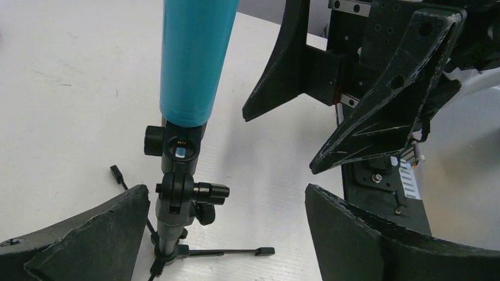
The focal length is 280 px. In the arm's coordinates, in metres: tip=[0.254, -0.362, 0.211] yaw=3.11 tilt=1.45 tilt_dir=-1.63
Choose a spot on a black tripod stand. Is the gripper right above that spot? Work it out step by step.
Black tripod stand: pixel (188, 199)
Going straight down, the gripper lands at: (214, 218)
Error right in the picture ≈ -0.021 m
Error up in the picture ≈ -0.008 m (as if seen from straight overhead; perspective puts the point's pixel above the landing spot)
Picture right, in the arm's axes = (cos(yaw), sin(yaw)) = (cos(3.11), sin(3.11)) = (-1.000, 0.032)
Picture up, in the arm's axes = (-sin(yaw), cos(yaw)) = (-0.032, -1.000)
Move = error right × picture right + error up × picture up = -0.021 × (-1.000, 0.032) + (-0.008) × (-0.032, -1.000) = (0.021, 0.007) m
Goal = tip + move = (0.254, -0.362) + (0.021, 0.007) = (0.275, -0.355) m
Distance to move = √(0.021² + 0.007²) = 0.022 m
Lined up (within 0.02 m)? 0.022 ≥ 0.02, so no
